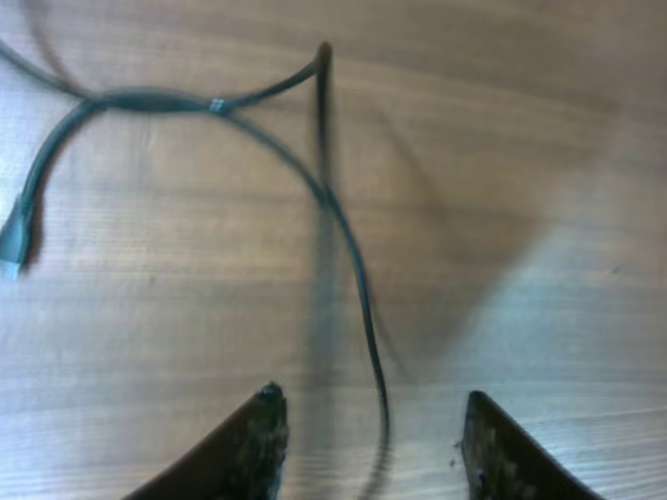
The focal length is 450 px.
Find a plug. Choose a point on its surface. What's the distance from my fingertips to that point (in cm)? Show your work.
Where the fingertips would meet: at (376, 410), depth: about 9.5 cm
Plug: at (13, 243), depth: about 25.3 cm
Forward = object depth - fingertip depth = 25.3 - 9.5 = 15.8 cm
Right of the fingertips: about -20.8 cm
Down from the fingertips: about -3.8 cm
Total distance = sqrt(forward^2 + right^2 + down^2) = sqrt(15.8^2 + (-20.8)^2 + (-3.8)^2) = 26.4 cm
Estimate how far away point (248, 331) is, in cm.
30.2
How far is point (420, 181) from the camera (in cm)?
33.2
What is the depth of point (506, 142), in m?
0.353
